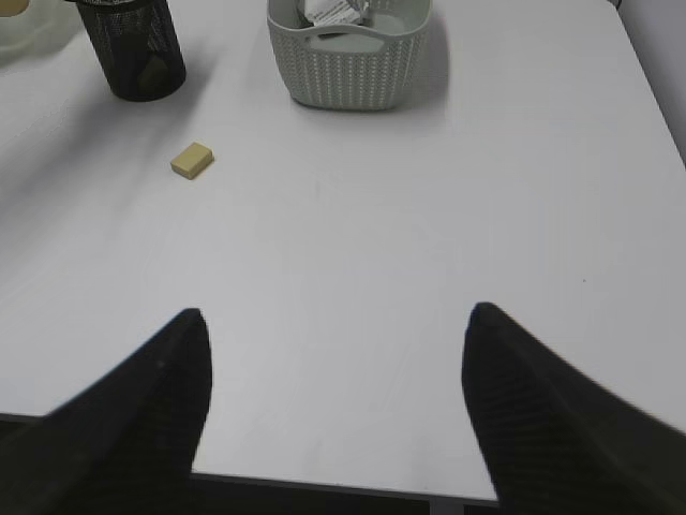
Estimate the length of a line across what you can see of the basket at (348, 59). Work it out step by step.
True size ≈ 13.3 cm
Edge pixels: (274, 55), (420, 55)
Size in the image = 420 - 274 = 146 px
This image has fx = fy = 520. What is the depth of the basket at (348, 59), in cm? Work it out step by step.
Depth = focal length · true size / size in the image = 520 · 13.3 / 146 = 47.4 cm
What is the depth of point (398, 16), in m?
0.608
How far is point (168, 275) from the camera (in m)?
0.404
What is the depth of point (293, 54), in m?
0.471
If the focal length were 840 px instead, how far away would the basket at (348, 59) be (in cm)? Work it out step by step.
Depth = focal length · true size / size in the image = 840 · 13.3 / 146 = 76.5 cm
